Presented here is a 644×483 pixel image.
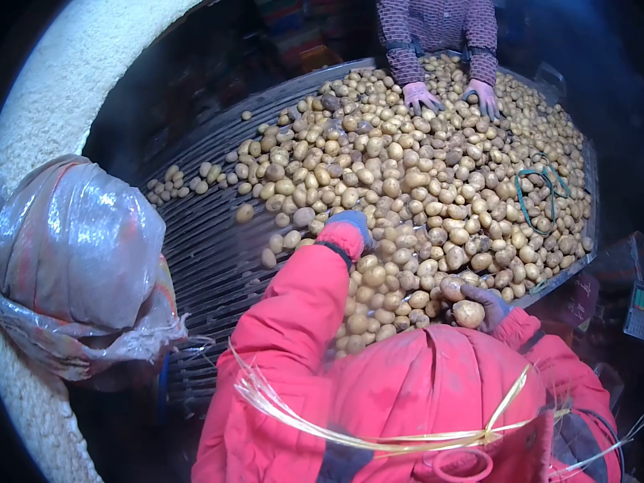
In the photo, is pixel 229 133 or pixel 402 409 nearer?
pixel 402 409

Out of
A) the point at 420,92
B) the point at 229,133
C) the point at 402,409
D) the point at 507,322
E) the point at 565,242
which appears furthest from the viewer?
the point at 229,133

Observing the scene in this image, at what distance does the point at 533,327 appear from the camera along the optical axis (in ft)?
0.964

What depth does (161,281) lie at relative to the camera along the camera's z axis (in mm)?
195

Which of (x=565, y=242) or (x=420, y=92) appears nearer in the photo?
(x=565, y=242)

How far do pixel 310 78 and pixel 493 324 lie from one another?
97.5 centimetres

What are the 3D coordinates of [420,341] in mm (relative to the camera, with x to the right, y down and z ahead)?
(117, 121, 263)

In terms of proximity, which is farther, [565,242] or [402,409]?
[565,242]

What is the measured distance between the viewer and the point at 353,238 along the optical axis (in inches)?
16.26

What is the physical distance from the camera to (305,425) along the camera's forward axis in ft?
0.343

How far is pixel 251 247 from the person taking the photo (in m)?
0.672

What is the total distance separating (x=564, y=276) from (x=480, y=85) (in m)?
0.649

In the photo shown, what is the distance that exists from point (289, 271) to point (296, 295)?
0.042 m

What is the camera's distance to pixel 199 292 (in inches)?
26.94

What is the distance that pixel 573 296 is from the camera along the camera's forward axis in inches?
27.56

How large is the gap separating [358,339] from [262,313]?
26.1 centimetres

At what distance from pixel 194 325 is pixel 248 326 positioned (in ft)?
1.609

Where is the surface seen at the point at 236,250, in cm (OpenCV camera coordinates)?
(-24.5, 2.2, 68.2)

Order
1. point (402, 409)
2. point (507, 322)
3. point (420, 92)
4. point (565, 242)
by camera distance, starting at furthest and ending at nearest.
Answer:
point (420, 92) > point (565, 242) > point (507, 322) > point (402, 409)

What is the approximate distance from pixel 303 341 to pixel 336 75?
91.7 cm

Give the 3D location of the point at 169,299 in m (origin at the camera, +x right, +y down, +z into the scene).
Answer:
(-0.136, 0.048, 0.185)

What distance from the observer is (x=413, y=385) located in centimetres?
18.2

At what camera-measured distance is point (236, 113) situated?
2.799 ft
